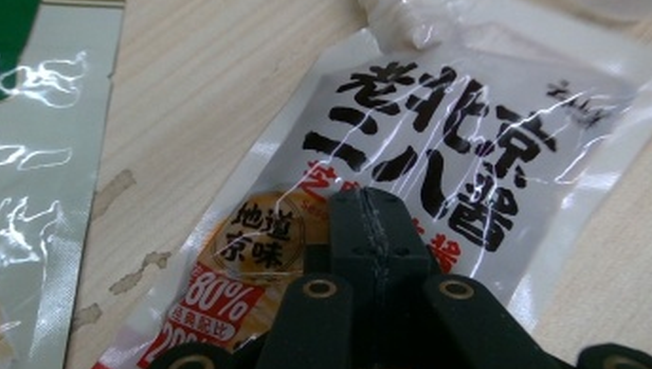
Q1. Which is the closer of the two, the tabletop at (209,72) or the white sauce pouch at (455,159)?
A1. The white sauce pouch.

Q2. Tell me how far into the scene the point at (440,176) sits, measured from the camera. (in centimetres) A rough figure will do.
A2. ~10 centimetres.

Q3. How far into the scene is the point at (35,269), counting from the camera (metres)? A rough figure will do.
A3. ~0.11 metres.

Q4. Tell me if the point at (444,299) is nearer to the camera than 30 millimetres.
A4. No.

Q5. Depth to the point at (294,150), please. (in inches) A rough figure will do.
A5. ~4 inches.

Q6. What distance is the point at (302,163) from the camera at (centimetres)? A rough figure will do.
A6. ~11 centimetres.

